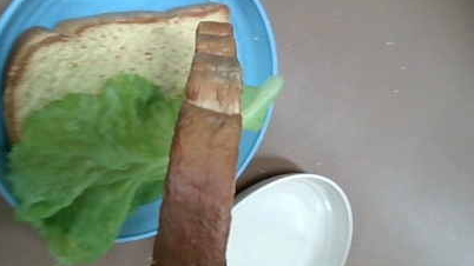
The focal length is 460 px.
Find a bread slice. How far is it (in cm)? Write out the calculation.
Pixel: (199, 187)
Edges: (164, 196), (231, 205)
Size in pixels = sqrt((231 - 164)^2 + (205 - 196)^2) = 68 px
Real size: about 1.7 cm
Depth = focal length * real size / size in pixels = 460 * 1.7 / 68 = 11.5 cm
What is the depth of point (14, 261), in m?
0.299
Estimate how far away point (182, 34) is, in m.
0.280
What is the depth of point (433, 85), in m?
0.505
